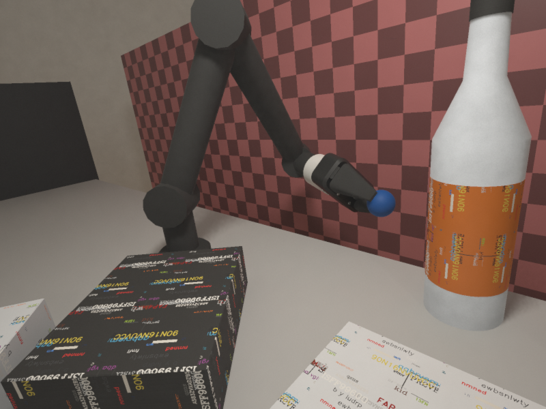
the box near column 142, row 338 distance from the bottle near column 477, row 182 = 32 cm
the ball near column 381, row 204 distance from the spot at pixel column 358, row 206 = 7 cm
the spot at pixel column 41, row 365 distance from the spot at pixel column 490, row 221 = 39 cm
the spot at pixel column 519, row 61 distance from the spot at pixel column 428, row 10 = 17 cm
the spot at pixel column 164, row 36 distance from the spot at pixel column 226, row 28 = 91 cm
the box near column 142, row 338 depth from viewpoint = 26 cm
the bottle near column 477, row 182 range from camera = 26 cm
